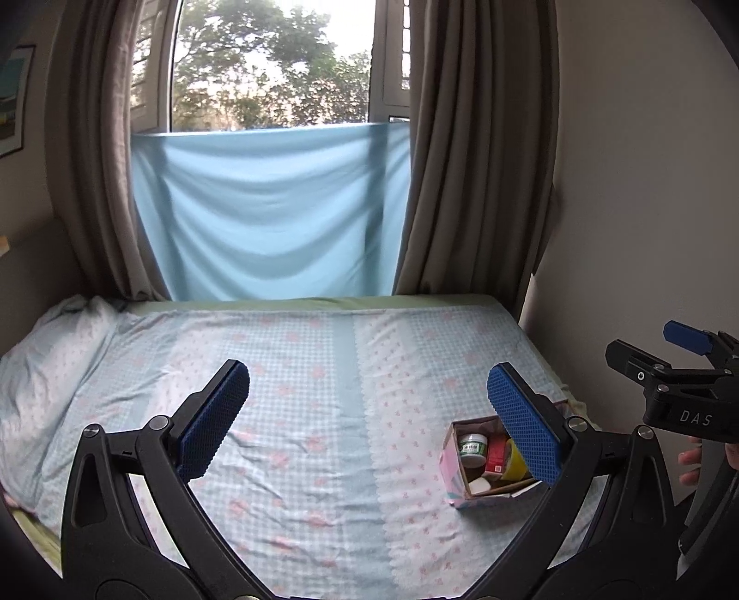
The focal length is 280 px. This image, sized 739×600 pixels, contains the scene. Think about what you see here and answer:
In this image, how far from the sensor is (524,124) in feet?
2.65

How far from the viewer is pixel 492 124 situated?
822 millimetres

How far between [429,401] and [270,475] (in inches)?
16.67

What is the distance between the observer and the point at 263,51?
0.78 metres

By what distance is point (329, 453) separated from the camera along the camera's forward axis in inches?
21.14

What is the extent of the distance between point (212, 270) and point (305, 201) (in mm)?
542

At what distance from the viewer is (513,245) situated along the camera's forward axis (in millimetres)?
1027

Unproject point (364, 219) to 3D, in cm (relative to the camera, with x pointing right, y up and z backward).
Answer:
(-2.2, 26.1, -115.1)

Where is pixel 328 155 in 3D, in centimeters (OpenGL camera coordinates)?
(-15.8, 48.7, -100.2)

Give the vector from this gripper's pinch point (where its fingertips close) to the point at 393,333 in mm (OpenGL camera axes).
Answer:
(73, -125, -758)

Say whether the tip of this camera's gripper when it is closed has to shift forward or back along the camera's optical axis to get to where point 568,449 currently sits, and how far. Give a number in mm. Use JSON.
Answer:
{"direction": "back", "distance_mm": 72}

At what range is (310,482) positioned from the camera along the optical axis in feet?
1.55

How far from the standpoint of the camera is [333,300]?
102.7cm

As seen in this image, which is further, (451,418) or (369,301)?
(369,301)

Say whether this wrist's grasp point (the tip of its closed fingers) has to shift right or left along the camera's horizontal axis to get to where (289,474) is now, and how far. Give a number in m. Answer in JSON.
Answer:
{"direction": "left", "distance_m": 0.168}

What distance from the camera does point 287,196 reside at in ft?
3.47

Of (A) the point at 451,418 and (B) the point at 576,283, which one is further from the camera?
(B) the point at 576,283

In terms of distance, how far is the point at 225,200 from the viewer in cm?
102.2

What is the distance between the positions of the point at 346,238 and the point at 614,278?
40.40 inches

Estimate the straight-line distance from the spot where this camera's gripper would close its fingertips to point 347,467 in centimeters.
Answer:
52.4

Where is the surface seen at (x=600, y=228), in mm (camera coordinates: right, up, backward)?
(744, 175, -682)

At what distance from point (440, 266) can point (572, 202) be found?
57.2 cm

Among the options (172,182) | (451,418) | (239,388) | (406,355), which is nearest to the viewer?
(239,388)

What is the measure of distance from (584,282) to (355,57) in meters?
1.19

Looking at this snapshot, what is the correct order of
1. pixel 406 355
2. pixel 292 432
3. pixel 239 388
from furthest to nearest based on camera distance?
pixel 406 355
pixel 292 432
pixel 239 388

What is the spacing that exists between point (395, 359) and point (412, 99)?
2.806ft

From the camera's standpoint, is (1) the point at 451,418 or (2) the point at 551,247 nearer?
(1) the point at 451,418
